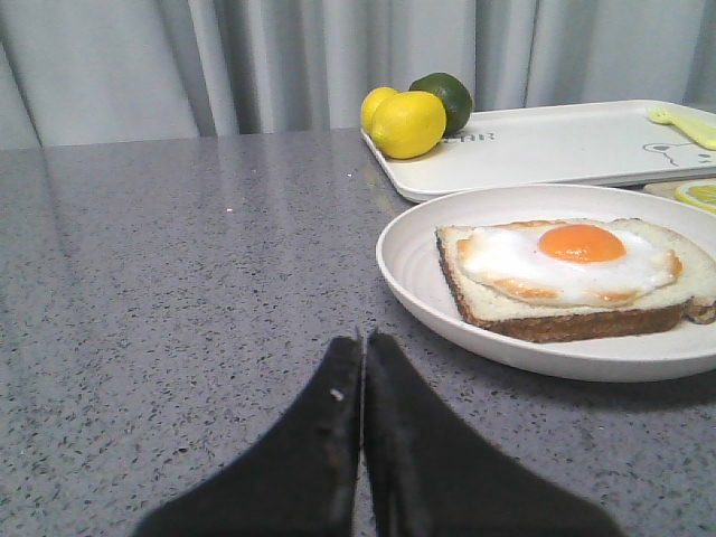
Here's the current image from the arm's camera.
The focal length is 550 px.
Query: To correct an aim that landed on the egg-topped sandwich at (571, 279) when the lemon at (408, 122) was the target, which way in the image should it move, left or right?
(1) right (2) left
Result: (2) left
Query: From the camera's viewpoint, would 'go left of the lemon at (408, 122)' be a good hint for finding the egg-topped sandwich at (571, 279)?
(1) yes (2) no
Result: (2) no
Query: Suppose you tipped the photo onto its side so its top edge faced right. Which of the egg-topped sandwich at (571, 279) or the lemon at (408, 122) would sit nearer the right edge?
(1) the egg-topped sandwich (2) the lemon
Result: (2) the lemon
